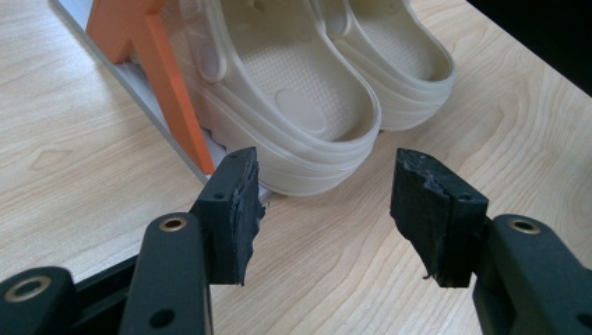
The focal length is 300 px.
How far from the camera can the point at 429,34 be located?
250 mm

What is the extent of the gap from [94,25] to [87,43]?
0.139 feet

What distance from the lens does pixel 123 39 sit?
0.172 meters

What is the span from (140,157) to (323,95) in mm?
125

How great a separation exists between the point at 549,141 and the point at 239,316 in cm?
38.6

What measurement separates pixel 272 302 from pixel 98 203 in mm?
115

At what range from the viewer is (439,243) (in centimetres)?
7.6

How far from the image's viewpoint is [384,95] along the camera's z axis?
0.222m

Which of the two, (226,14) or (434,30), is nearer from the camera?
(226,14)

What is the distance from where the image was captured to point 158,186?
18.7 cm

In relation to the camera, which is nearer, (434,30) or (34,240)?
(34,240)

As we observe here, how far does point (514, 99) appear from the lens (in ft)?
1.221

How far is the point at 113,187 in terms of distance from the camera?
7.05 inches

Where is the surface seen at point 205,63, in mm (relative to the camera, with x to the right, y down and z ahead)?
(-50, -57, 166)

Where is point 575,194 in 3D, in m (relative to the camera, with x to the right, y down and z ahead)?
(0.286, 0.028, 0.308)

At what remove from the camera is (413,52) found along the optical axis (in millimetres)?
258

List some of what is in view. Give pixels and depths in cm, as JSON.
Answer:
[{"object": "orange rack post", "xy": [150, 69], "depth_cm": 16.5}]

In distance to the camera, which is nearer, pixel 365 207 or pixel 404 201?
pixel 404 201
